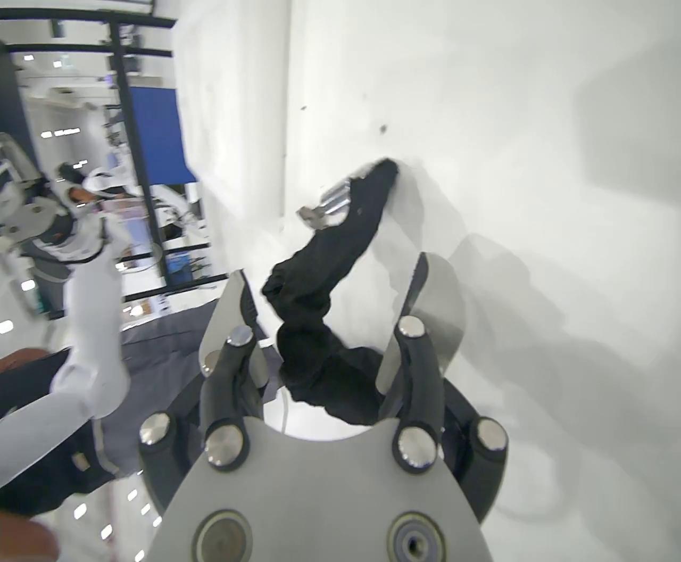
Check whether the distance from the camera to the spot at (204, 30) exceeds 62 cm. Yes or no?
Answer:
No
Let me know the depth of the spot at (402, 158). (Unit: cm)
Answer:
Approximately 14.1 cm.
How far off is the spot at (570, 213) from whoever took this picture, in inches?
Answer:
Looks like 3.4 in.
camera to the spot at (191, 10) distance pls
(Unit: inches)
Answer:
10.2 in or so.
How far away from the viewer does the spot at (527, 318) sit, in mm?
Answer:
About 106 mm.
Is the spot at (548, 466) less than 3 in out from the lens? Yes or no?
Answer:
No
